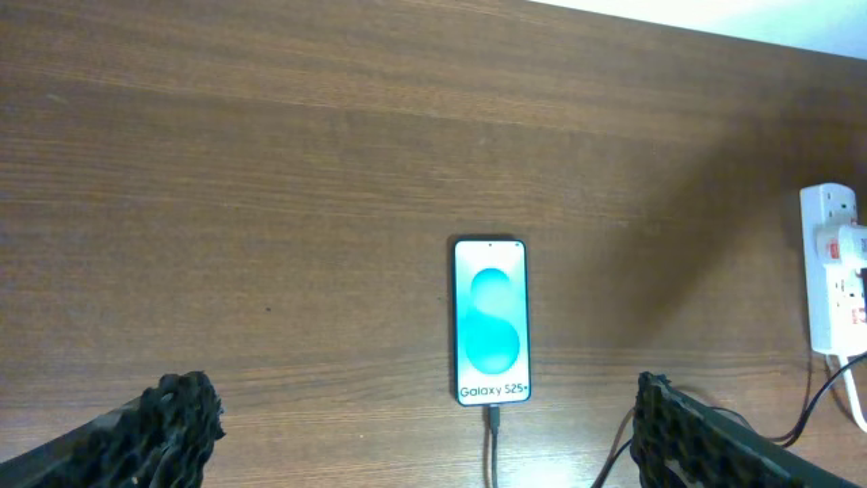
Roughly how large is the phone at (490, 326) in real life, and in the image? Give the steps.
Real size ≈ 15.6 cm
Edges: (488, 241), (493, 403)
Size in pixels = √((493 - 488)² + (403 - 241)²) = 162 px
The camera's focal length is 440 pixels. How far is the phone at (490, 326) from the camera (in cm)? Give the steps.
Distance from the camera = focal length × real size / size in pixels = 440 × 15.6 / 162 = 42.4 cm
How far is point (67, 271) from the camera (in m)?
0.35
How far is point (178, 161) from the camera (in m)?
0.38
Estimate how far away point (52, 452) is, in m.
0.06
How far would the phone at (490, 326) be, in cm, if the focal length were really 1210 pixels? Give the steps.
Distance from the camera = focal length × real size / size in pixels = 1210 × 15.6 / 162 = 116.5 cm
